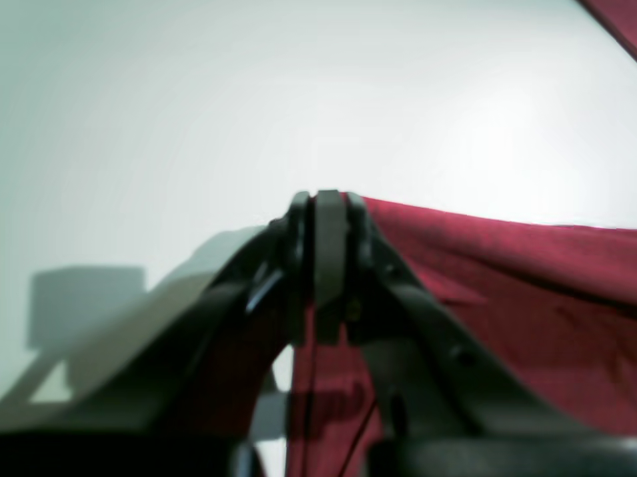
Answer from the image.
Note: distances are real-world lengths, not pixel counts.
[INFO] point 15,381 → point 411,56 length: 30.2 centimeters
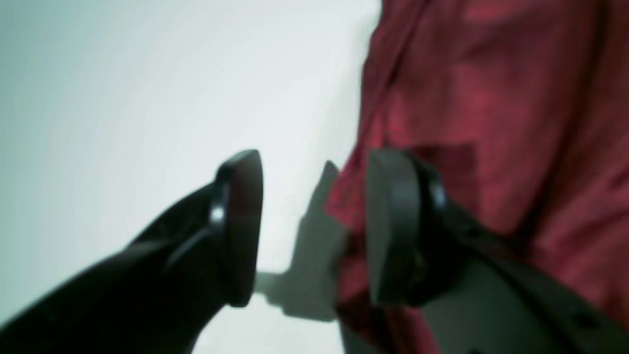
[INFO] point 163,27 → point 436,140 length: 22.8 centimeters
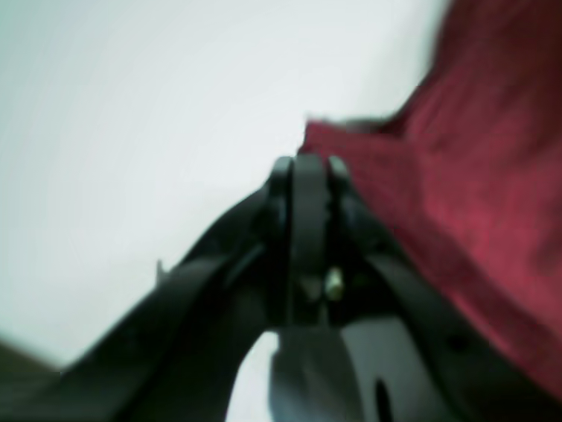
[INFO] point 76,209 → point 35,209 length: 2.9 centimeters
